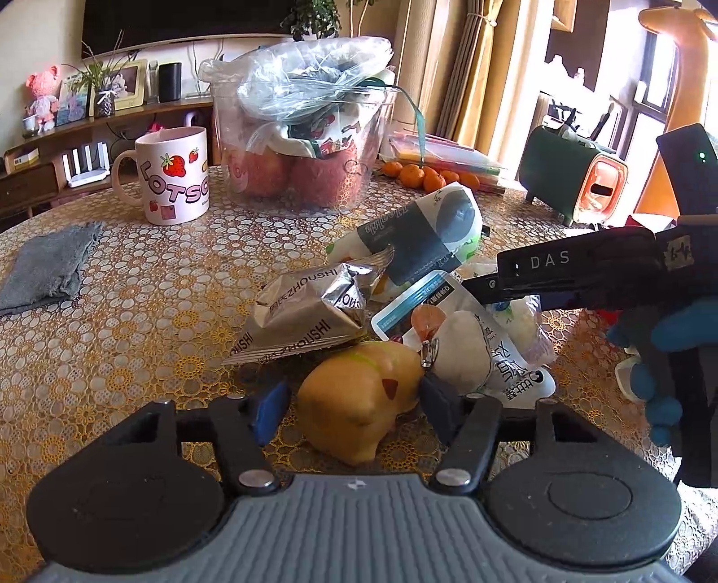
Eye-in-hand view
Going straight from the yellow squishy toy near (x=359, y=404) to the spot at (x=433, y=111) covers 176.3 cm.
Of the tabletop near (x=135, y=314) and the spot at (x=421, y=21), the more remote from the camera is the spot at (x=421, y=21).
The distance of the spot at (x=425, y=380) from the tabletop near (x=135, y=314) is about 20.9 cm.
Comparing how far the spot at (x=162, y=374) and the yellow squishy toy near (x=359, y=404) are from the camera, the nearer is the yellow squishy toy near (x=359, y=404).
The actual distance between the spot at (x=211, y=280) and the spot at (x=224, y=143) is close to 16.4 cm.
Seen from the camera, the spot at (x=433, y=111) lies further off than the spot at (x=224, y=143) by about 120.0 cm.
